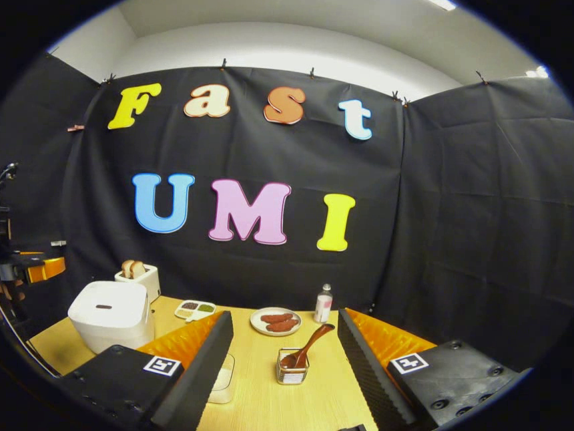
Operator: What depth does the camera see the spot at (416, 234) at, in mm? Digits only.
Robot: 885
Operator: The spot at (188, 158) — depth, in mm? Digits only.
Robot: 883
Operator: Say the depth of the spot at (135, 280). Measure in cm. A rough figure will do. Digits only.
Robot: 63
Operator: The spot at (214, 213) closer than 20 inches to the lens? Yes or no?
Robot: No
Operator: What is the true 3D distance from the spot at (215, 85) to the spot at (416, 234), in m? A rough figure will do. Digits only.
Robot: 1.31
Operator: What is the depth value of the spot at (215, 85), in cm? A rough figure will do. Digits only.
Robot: 87
